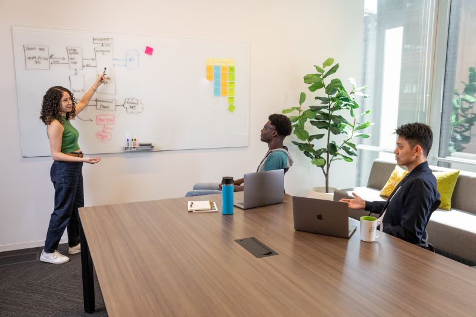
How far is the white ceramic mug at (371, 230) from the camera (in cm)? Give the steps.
Opposite edges: (370, 216), (370, 242)
Actual span ≈ 12.5 cm
Apparent span = 242 - 216 = 26 px
Focal length ≈ 360 px
Depth = focal length · actual span / apparent span = 360 · 12.5 / 26 = 173.1 cm
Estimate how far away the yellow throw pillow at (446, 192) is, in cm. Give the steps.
Opposite edges: (446, 171), (446, 210)
Actual span ≈ 38.5 cm
Apparent span = 210 - 171 = 39 px
Depth = focal length · actual span / apparent span = 360 · 38.5 / 39 = 355.4 cm
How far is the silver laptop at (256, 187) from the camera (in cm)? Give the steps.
Opposite edges: (235, 199), (283, 199)
Actual span ≈ 30.4 cm
Apparent span = 283 - 235 = 48 px
Depth = focal length · actual span / apparent span = 360 · 30.4 / 48 = 228.0 cm
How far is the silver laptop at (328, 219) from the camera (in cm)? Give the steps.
Opposite edges: (292, 213), (356, 221)
Actual span ≈ 31.7 cm
Apparent span = √((356 - 292)² + (221 - 213)²) = 64 px
Depth = focal length · actual span / apparent span = 360 · 31.7 / 64 = 178.3 cm
